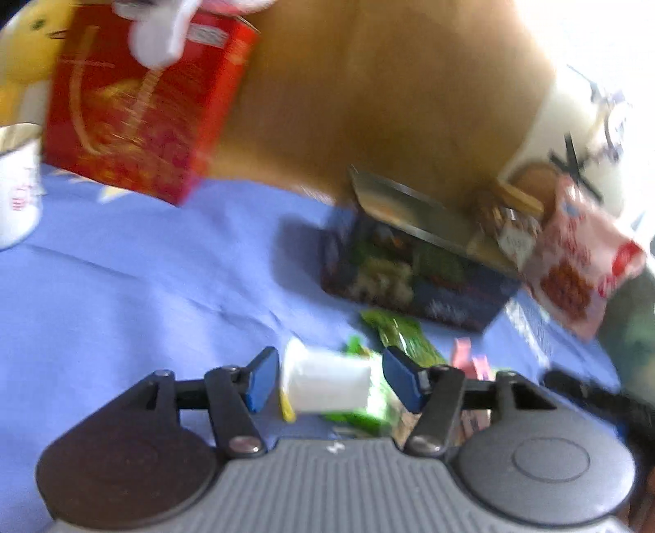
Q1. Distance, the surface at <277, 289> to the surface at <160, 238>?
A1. 10.9cm

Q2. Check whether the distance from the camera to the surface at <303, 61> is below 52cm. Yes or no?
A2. yes

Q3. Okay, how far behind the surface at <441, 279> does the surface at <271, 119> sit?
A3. 8.1cm

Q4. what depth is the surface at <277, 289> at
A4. 23.6cm

